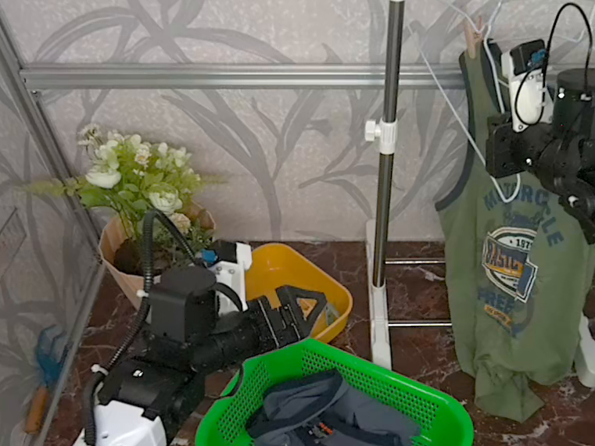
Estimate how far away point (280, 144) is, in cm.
109.4
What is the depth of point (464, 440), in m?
0.849
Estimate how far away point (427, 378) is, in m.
1.023
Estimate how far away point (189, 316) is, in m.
0.566
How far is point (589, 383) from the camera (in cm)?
100.8
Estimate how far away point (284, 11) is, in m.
0.901
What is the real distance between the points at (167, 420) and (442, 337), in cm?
63.6
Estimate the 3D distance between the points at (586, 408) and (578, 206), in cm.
55.1
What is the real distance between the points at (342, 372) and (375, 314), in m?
0.164
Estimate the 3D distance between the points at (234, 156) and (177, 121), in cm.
12.2
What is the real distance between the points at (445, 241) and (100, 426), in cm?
72.5
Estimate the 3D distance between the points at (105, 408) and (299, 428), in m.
0.390
